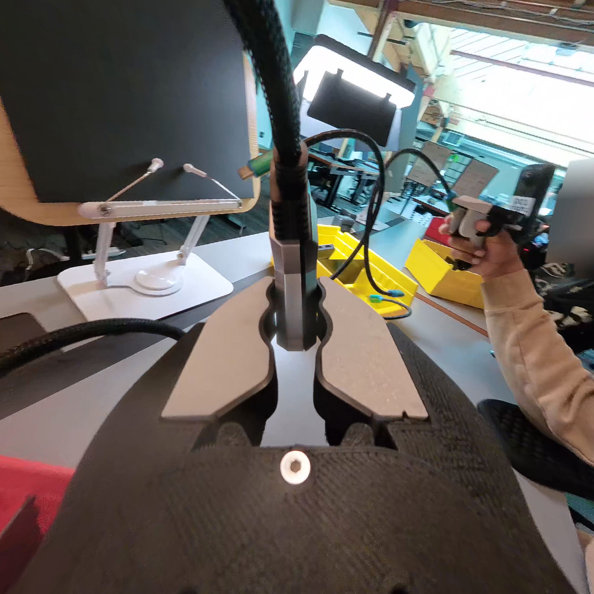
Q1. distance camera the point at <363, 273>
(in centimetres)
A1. 62.9

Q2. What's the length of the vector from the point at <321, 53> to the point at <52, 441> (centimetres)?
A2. 62.6

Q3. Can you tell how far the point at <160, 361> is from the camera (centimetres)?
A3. 7.8

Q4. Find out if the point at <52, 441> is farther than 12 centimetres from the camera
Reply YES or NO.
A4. YES.

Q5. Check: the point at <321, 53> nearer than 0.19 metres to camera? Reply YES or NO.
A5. NO.

